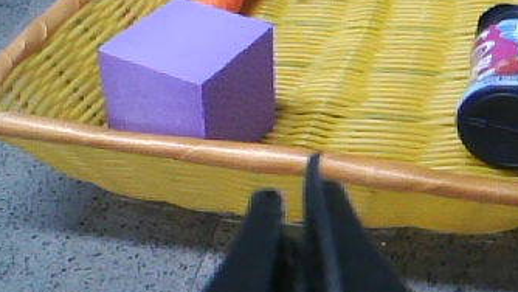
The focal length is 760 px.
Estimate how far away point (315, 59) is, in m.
0.451
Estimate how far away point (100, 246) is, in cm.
34.4
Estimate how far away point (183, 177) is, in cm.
31.3
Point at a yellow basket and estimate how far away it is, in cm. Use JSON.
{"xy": [371, 61], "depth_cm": 44.6}
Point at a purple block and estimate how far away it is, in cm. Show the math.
Pixel: (188, 70)
Edges: (99, 61), (274, 74)
Size in pixels = sqrt((274 - 99)**2 + (74 - 61)**2) = 175 px
Real size ~ 8.4 cm
Depth = focal length * real size / size in pixels = 760 * 8.4 / 175 = 36.5 cm
